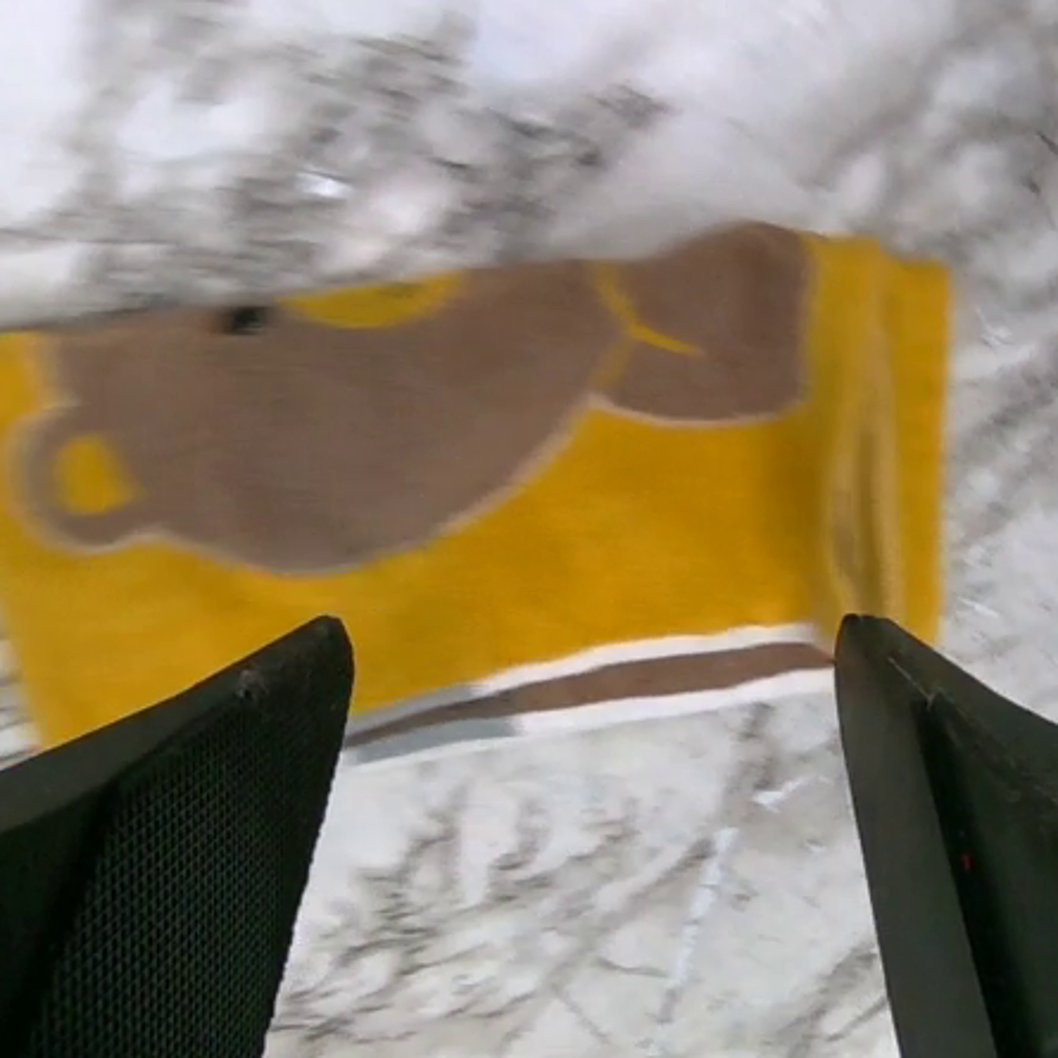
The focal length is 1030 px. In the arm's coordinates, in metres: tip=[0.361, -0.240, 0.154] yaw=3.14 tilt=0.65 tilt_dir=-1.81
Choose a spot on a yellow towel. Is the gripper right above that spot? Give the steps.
Yellow towel: at (538, 462)
Going straight down, the gripper lands at: (523, 463)
Error right in the image ≈ 0.004 m
Error up in the image ≈ 0.000 m
Image right, in the arm's axes = (cos(yaw), sin(yaw)) = (cos(3.14), sin(3.14)) = (-1.000, 0.002)
Image up, in the arm's axes = (-sin(yaw), cos(yaw)) = (-0.002, -1.000)
Move = error right × image right + error up × image up = 0.004 × (-1.000, 0.002) + 0.000 × (-0.002, -1.000) = (-0.004, 0.000) m
Goal = tip + move = (0.361, -0.240) + (-0.004, 0.000) = (0.357, -0.240) m
Distance to move = √((-0.004)² + 0.000²) = 0.004 m
Lined up (within 0.02 m)? 0.004 < 0.02, so yes
